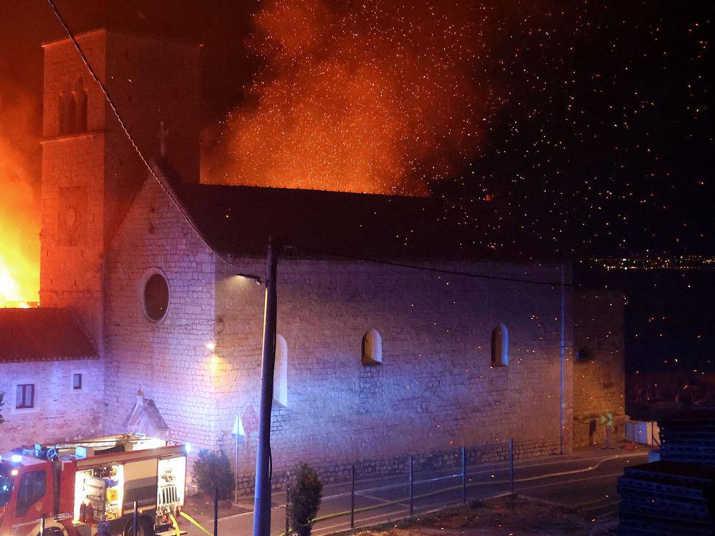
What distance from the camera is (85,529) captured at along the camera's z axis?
19.5 m

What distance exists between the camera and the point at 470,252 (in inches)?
1288

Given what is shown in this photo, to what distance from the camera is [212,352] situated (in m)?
26.1

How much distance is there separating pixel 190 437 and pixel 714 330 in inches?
1566

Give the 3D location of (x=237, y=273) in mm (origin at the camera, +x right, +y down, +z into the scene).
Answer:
(-3280, 139, 26349)

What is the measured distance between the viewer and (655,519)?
1762 cm

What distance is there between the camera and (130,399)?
94.8 ft

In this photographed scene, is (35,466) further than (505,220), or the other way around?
(505,220)

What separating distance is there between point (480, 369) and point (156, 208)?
12.2 meters

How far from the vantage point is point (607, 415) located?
121 feet

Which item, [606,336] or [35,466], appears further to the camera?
[606,336]

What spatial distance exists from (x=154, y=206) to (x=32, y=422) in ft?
23.6

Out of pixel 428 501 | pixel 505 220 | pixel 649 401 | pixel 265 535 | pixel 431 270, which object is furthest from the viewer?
pixel 649 401

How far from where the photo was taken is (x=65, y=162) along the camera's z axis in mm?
33050

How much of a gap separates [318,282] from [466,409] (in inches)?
295

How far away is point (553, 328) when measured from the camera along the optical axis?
35114mm

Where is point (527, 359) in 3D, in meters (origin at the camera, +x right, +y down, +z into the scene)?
(5.85, 3.17, 34.29)

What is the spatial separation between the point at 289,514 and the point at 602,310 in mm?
19689

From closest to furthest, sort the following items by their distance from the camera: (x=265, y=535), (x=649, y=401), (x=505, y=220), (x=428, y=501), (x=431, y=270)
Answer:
(x=265, y=535), (x=428, y=501), (x=431, y=270), (x=505, y=220), (x=649, y=401)

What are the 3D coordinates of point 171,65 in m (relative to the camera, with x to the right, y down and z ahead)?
(-6.61, -7.20, 33.76)

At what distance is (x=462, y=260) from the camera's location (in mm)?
32169

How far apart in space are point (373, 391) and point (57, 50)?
1679 cm

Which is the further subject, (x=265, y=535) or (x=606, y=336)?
(x=606, y=336)
